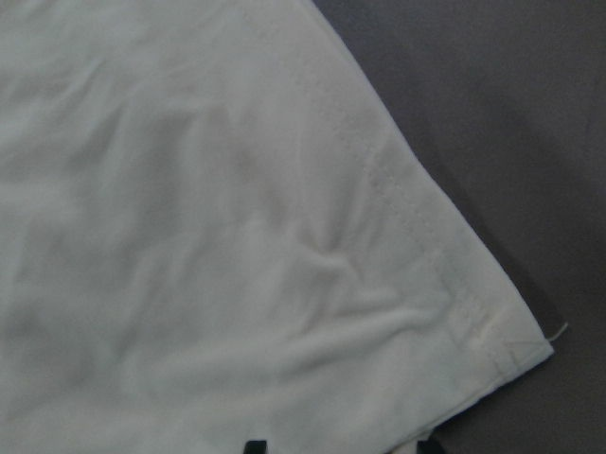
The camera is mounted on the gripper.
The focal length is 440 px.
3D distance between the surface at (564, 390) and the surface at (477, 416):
1.1 inches
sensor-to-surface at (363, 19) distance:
6.2 inches
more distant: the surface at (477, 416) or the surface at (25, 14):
the surface at (25, 14)
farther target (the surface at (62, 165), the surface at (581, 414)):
the surface at (62, 165)
